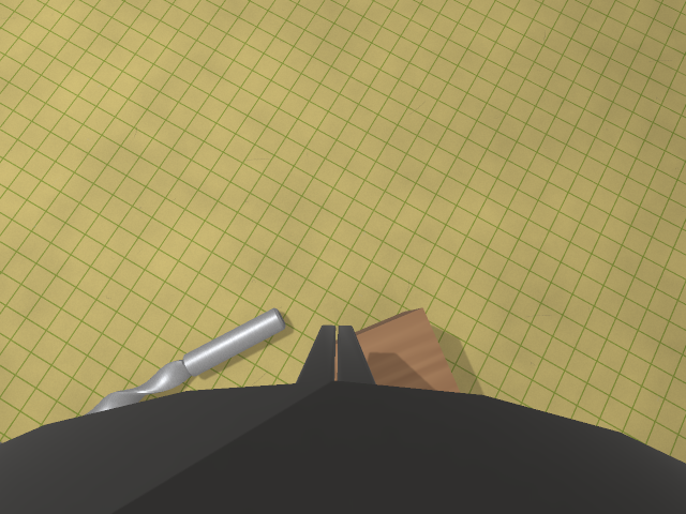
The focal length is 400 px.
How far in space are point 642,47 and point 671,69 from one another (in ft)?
0.07

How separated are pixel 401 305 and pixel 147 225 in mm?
153

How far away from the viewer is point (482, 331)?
0.23 m

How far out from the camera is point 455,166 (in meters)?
0.24

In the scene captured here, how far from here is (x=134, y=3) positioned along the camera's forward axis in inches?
10.10

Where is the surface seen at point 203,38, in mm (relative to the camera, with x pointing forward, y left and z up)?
(254, 88, 138)

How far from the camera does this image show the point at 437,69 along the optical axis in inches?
9.97

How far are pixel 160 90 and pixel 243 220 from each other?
9.8 cm

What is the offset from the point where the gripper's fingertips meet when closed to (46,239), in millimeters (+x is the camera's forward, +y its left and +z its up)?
(85, 167, 38)

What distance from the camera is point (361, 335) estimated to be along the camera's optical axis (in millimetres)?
176

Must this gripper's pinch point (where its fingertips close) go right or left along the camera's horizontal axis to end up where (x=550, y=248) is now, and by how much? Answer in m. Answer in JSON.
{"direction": "right", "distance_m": 0.123}

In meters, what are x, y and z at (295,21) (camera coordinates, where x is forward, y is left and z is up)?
(0.257, 0.030, 0.150)

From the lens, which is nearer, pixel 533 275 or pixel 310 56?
pixel 533 275

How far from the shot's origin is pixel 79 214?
9.16 inches

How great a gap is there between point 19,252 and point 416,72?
256 mm

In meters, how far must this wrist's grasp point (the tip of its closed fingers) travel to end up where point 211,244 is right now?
0.12

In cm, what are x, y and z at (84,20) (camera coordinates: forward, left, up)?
(25.4, 16.3, 14.9)

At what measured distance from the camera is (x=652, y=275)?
0.23 meters

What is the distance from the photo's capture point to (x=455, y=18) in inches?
10.22

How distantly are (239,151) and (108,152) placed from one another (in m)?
0.08

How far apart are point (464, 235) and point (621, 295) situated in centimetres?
9.5

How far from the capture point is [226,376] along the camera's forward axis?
0.22 m
